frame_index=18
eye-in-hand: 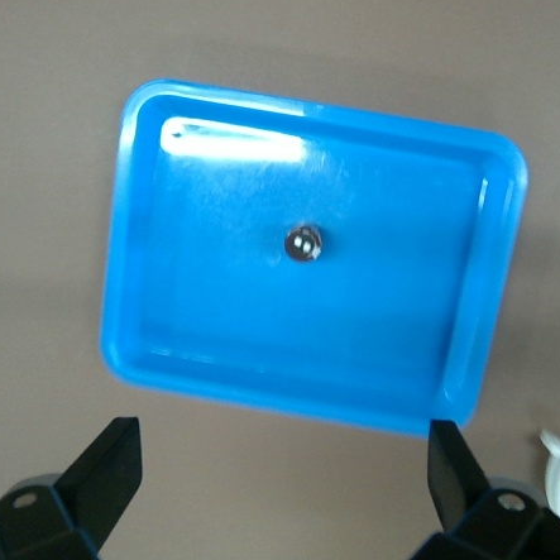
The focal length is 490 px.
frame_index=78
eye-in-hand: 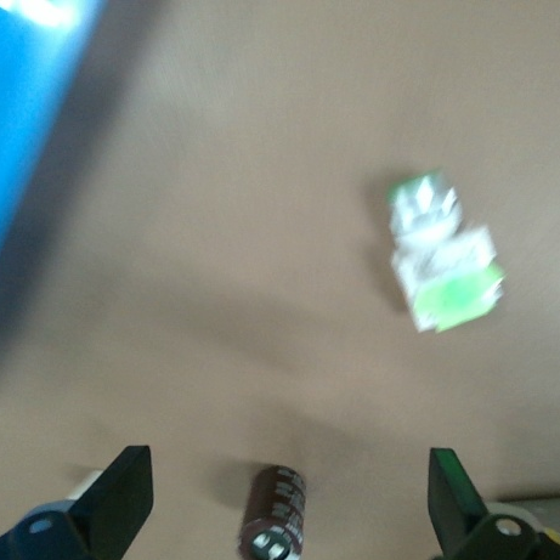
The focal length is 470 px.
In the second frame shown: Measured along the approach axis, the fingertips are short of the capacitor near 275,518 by 46 mm.
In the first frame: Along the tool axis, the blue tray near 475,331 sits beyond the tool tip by 254 mm.
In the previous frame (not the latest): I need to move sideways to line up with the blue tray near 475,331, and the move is 148 mm right.
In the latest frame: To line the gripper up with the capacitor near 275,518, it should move 10 mm left and 44 mm down.
